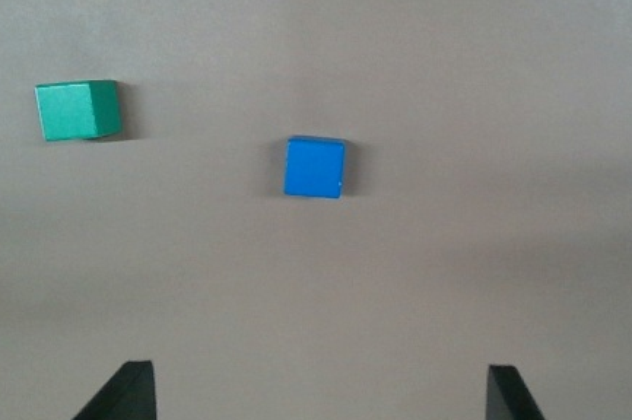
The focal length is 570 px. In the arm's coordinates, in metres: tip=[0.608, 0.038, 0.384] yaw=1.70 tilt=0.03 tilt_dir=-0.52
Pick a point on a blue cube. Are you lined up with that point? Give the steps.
Blue cube: at (314, 166)
Going straight down, the gripper lands at: (355, 180)
Gap right in the image ≈ -0.035 m
Gap up in the image ≈ 0.021 m
Image right, in the arm's axes = (cos(yaw), sin(yaw)) = (cos(1.70), sin(1.70)) = (-0.129, 0.992)
Image up, in the arm's axes = (-sin(yaw), cos(yaw)) = (-0.992, -0.129)
Move = gap right × image right + gap up × image up = -0.035 × (-0.129, 0.992) + 0.021 × (-0.992, -0.129) = (-0.016, -0.037) m
Goal = tip + move = (0.608, 0.038) + (-0.016, -0.037) = (0.592, 0.001) m
Length of the move = √((-0.016)² + (-0.037)²) = 0.040 m
Lined up (within 0.02 m)? 0.040 ≥ 0.02, so no
